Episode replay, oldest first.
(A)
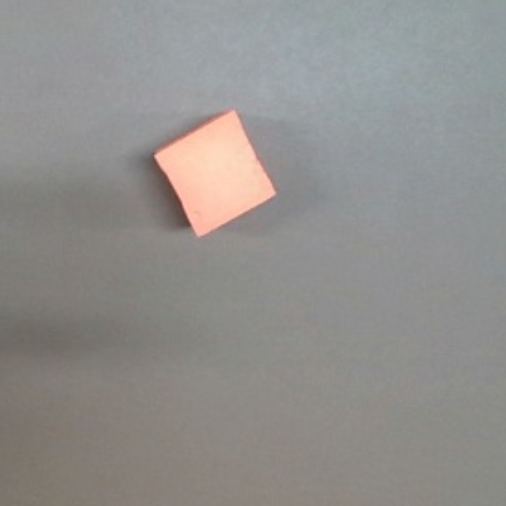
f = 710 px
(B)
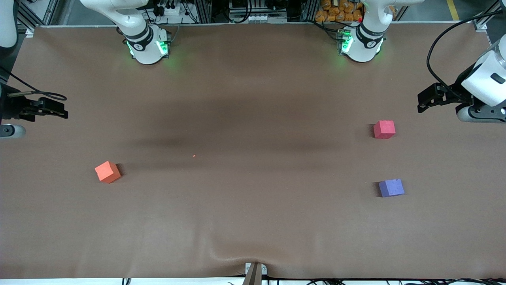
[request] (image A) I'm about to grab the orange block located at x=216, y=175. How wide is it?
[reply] 6.2 centimeters
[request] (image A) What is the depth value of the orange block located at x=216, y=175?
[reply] 49.8 centimeters
